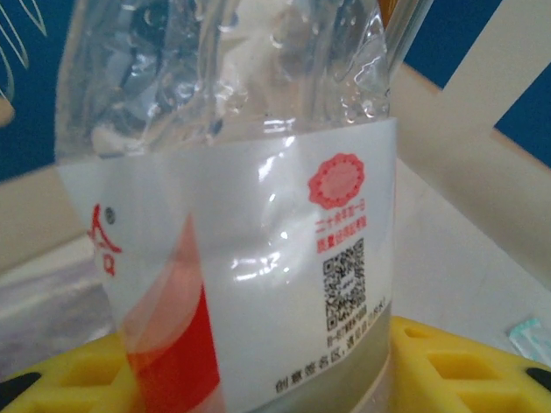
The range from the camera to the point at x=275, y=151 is 0.055 m.
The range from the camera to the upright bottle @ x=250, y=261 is 0.054 m.
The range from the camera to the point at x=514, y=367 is 0.063 m.
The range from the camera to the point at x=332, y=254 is 0.061 m.
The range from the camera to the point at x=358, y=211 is 0.064 m.
